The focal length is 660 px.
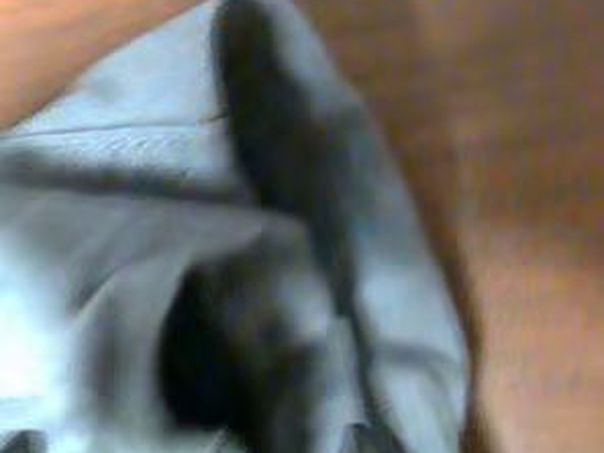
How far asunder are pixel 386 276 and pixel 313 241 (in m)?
0.02

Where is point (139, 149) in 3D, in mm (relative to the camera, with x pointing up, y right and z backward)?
(18, -38, -153)

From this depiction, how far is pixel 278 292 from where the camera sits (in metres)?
0.15

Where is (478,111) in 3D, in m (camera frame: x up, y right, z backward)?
(0.025, 0.037, -0.151)

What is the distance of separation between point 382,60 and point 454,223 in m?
0.04

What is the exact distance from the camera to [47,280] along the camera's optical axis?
5.99 inches

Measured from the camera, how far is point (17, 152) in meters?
0.16

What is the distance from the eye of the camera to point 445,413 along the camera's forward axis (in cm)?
14.7

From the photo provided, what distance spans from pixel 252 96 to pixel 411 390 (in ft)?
0.24

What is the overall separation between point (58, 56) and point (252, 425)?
112 millimetres

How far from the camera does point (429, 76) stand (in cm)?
15.3

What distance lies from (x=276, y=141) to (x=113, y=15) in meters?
0.06

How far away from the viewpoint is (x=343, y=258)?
146 mm

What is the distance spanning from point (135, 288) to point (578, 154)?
0.10 meters

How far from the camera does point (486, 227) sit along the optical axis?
151mm

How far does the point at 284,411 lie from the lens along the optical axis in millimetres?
148

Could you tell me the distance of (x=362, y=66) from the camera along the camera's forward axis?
15.7cm

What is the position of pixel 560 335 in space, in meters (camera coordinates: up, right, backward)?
(-0.023, 0.053, -0.147)
